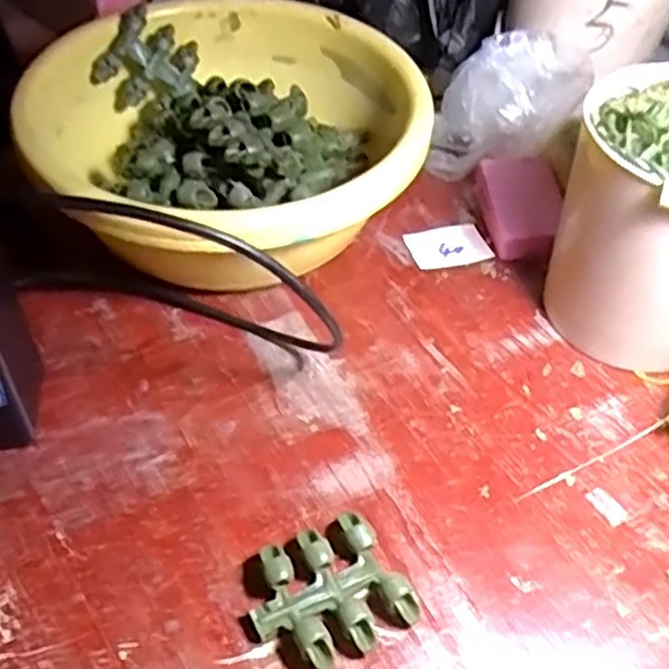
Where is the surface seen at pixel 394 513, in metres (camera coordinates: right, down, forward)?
(0.028, 0.083, 0.351)

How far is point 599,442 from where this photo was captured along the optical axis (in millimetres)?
387

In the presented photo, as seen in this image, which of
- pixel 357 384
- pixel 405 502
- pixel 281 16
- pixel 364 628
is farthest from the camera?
pixel 281 16

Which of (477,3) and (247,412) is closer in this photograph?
(247,412)

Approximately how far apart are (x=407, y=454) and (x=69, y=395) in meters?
0.176

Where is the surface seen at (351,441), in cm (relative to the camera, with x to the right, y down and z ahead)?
(0.8, 5.4, 37.9)

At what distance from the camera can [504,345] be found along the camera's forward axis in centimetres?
42.8

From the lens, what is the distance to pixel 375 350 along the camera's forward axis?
0.419 metres

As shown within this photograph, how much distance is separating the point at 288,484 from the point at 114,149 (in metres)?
0.266

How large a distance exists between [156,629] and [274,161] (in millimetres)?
246

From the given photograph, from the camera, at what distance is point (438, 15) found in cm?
53.3

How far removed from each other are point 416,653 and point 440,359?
16.2 cm

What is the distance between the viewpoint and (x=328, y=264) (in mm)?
457

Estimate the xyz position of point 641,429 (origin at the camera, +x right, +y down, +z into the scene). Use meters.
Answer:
(0.156, 0.049, 0.392)

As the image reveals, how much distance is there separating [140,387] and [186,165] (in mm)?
128

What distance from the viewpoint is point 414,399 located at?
1.307 feet

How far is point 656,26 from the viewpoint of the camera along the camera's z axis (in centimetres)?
50.8

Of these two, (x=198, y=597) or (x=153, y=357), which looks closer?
(x=198, y=597)

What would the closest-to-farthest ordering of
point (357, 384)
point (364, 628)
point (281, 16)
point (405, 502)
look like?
point (364, 628) → point (405, 502) → point (357, 384) → point (281, 16)

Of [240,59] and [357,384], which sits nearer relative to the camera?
[357,384]

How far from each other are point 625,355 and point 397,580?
0.189m

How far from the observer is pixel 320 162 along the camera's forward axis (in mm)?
458

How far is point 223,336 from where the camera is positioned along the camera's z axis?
421 millimetres
